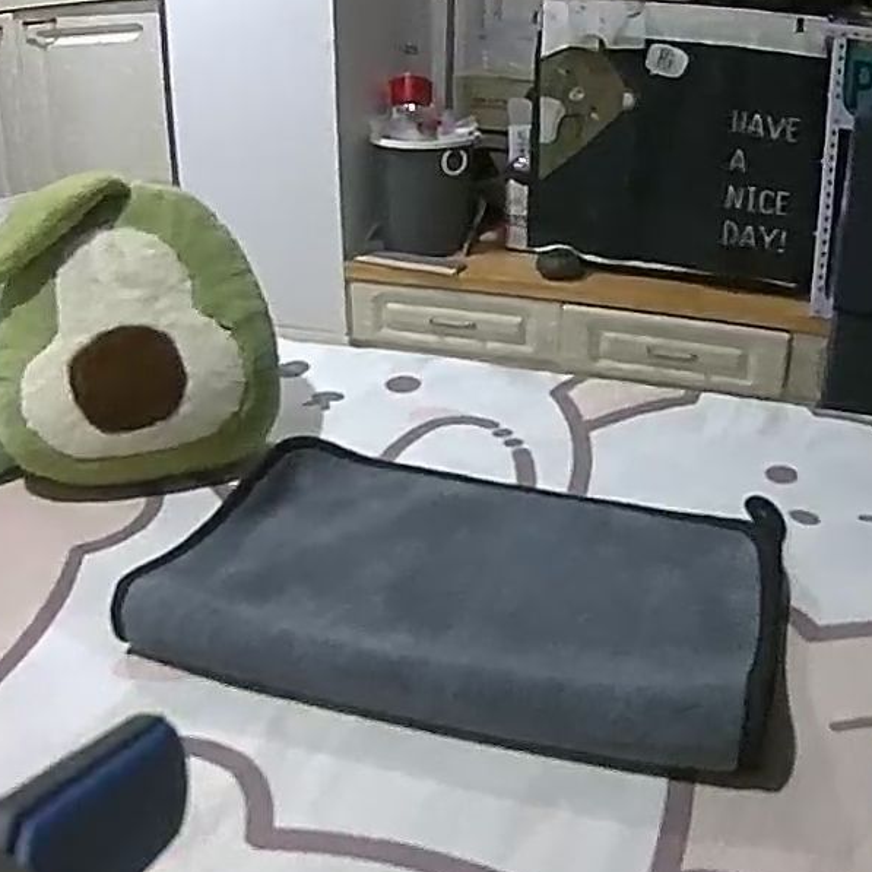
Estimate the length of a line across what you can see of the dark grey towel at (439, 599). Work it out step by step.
Real span ≈ 30.5 cm
Opposite edges: (155, 561), (782, 645)
Span in pixels = √((782 − 155)² + (645 − 561)²) = 633 px
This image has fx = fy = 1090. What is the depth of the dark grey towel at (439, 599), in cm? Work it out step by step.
Distance = focal length × real span ÷ span in pixels = 1090 × 30.5 ÷ 633 = 52.5 cm
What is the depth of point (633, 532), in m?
0.58
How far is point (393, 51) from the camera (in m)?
2.39
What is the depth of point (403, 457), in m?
0.66
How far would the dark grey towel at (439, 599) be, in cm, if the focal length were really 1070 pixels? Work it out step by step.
Distance = focal length × real span ÷ span in pixels = 1070 × 30.5 ÷ 633 = 51.6 cm
